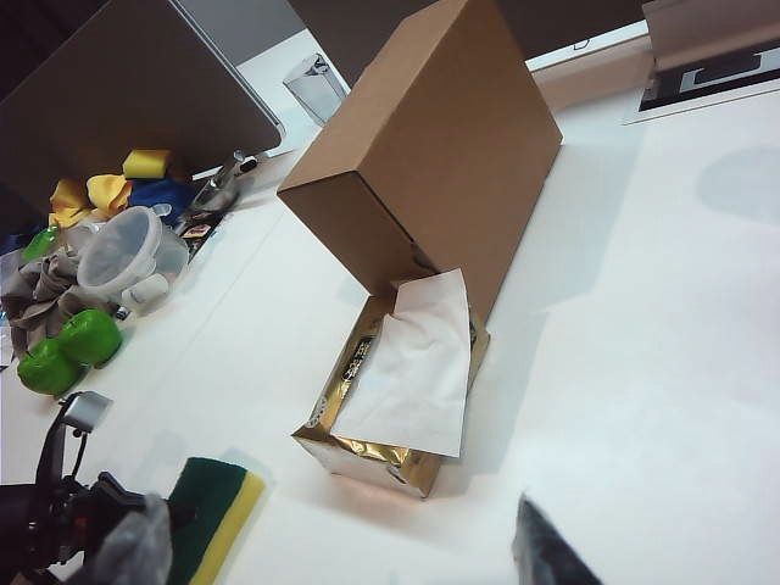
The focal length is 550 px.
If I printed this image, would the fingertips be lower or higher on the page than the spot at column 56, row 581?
higher
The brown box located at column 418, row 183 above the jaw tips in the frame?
yes
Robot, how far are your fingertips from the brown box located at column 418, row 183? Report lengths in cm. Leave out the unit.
31.3
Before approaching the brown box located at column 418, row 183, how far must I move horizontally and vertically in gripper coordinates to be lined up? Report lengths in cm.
1.8 right, 5.7 down
